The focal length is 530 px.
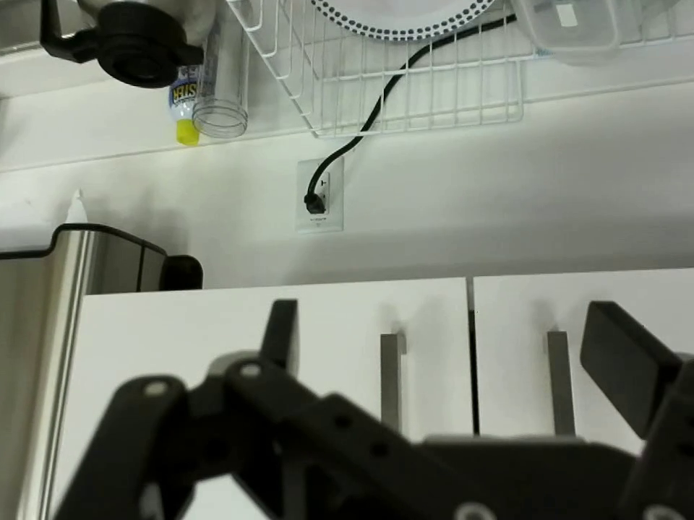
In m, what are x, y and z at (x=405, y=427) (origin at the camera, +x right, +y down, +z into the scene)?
(0.042, 0.121, 0.382)

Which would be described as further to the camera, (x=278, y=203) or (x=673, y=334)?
(x=278, y=203)

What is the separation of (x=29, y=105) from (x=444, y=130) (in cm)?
81.5

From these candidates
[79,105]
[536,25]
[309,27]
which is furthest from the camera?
[79,105]

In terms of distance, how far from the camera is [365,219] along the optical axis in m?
0.784

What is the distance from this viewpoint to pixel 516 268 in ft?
2.320

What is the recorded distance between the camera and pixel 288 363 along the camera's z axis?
0.128 metres

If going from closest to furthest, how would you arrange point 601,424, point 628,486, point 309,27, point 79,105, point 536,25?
point 628,486 < point 601,424 < point 536,25 < point 309,27 < point 79,105

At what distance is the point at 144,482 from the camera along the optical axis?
0.084m

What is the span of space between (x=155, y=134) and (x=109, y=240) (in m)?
0.302

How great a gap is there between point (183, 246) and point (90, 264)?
7.72 inches

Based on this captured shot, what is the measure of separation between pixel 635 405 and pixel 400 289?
276 mm

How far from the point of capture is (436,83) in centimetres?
79.4

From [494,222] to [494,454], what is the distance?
2.186ft

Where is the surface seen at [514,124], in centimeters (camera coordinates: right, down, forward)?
(23.6, -19.2, 75.5)

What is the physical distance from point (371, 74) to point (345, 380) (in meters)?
0.550

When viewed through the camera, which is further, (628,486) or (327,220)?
(327,220)

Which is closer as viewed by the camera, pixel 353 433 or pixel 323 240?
pixel 353 433

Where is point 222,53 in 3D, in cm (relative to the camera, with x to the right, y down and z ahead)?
(-16.9, -28.0, 71.7)

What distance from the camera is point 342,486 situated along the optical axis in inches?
3.29

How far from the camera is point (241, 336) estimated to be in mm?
431

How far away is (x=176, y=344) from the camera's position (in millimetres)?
446

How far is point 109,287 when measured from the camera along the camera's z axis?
701 millimetres
